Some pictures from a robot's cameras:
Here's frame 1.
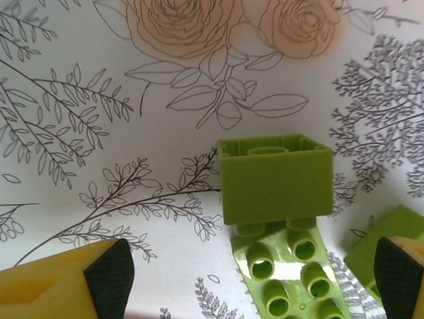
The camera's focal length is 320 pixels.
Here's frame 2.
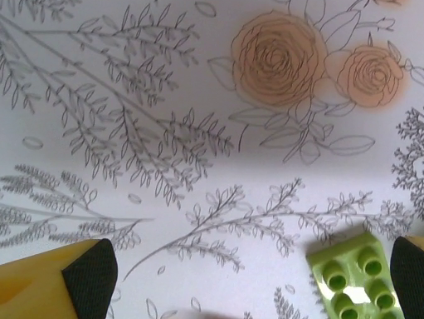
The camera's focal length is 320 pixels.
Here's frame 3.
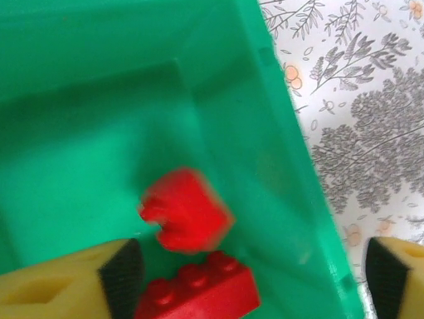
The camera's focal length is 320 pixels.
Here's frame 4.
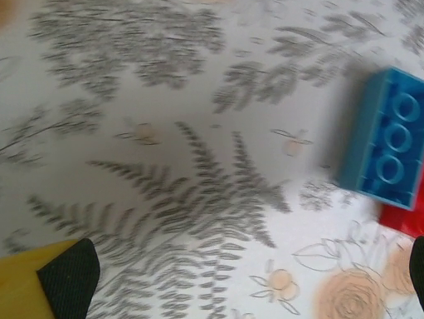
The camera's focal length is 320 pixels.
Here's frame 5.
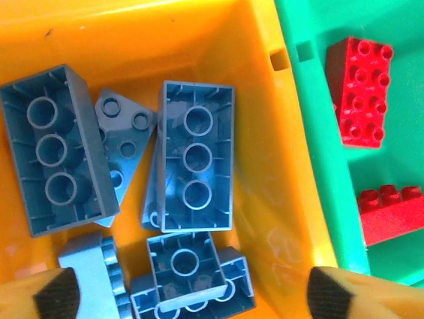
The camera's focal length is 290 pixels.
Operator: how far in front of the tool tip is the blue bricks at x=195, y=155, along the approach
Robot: 2 in
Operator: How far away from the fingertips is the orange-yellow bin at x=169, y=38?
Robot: 4 in
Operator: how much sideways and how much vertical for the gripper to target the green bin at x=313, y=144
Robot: 2 in right; 1 in up
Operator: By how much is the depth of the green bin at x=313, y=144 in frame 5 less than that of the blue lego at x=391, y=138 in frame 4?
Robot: 2 in
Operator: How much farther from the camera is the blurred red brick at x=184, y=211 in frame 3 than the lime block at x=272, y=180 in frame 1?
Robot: 2 in
